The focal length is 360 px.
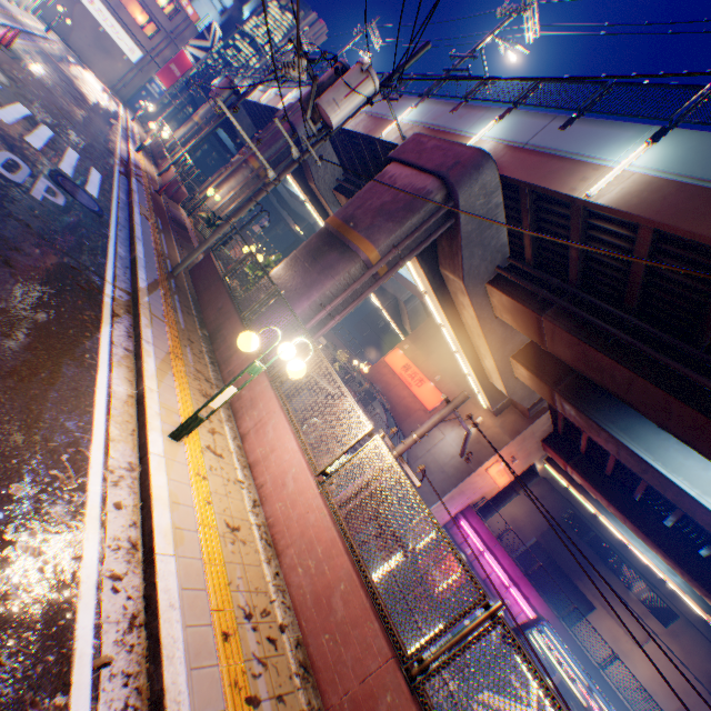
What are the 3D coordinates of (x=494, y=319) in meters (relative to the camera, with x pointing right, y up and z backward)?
(5.76, 1.49, -14.70)

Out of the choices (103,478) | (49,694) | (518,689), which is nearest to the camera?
(49,694)

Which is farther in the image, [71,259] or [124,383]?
[71,259]

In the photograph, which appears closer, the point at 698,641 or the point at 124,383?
the point at 124,383

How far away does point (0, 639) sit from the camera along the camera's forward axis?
2.44 m

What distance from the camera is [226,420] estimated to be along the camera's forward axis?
6875 mm

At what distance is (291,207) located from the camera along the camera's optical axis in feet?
145

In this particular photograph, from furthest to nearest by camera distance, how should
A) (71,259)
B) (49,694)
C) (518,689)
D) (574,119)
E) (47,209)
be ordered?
1. (518,689)
2. (574,119)
3. (47,209)
4. (71,259)
5. (49,694)

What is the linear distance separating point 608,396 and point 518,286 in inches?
246

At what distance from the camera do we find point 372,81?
364 inches

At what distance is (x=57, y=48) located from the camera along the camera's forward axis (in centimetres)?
2772

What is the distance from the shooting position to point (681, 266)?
315 inches

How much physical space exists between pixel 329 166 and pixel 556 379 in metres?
17.6

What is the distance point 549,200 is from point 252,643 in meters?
11.9

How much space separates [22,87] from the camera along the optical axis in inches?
486

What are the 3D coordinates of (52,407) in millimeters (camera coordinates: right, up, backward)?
(-3506, -598, -4117)

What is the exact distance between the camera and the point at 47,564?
2.97m

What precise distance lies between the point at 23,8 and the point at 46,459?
1497 inches

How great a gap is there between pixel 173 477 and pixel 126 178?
16.2 meters

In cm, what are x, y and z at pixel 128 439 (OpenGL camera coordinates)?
(-301, -111, -471)

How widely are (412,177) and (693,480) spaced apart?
13581 mm

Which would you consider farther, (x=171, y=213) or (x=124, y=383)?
(x=171, y=213)

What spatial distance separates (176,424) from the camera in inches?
215
